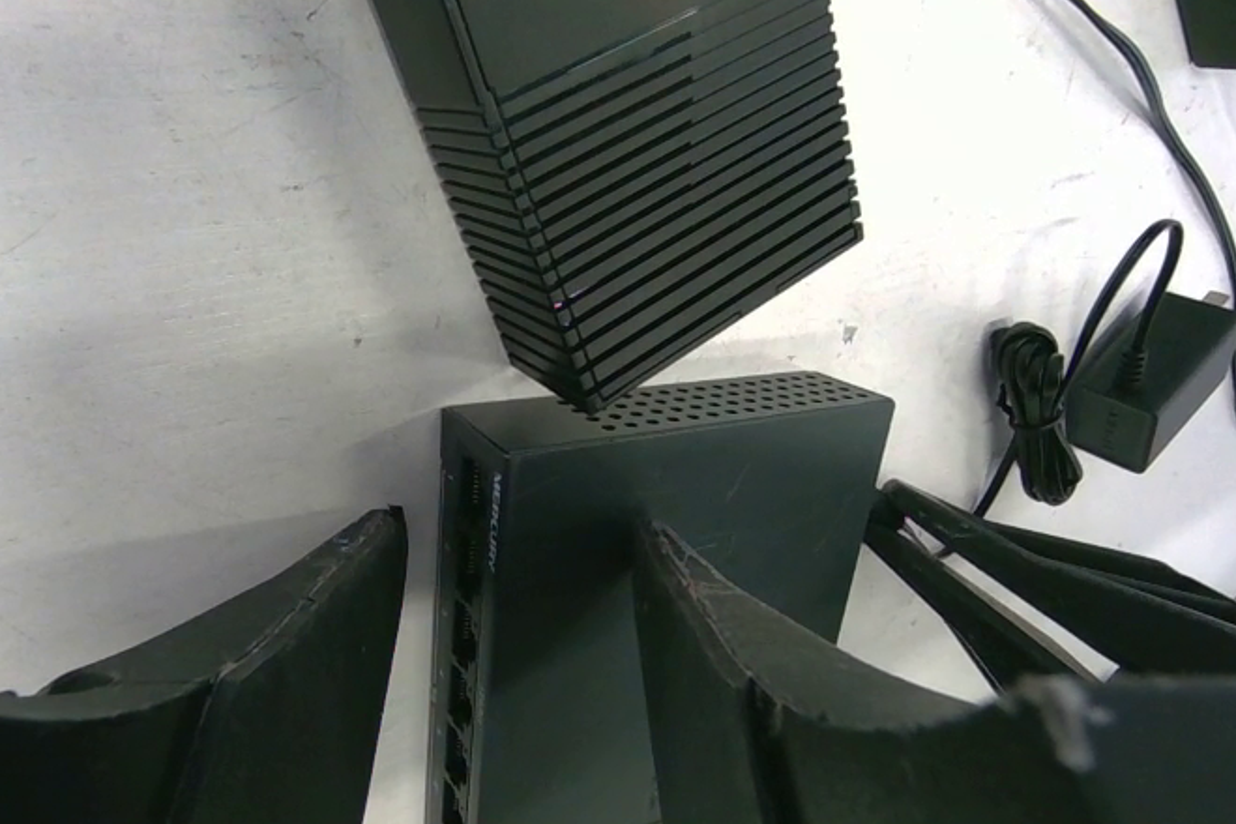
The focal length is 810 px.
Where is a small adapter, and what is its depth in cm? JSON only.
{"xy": [1133, 399], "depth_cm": 24.4}
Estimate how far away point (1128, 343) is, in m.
0.257
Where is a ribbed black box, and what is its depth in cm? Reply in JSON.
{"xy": [626, 100], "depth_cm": 11.8}
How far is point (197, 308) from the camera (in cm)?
12.1
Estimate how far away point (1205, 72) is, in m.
0.248
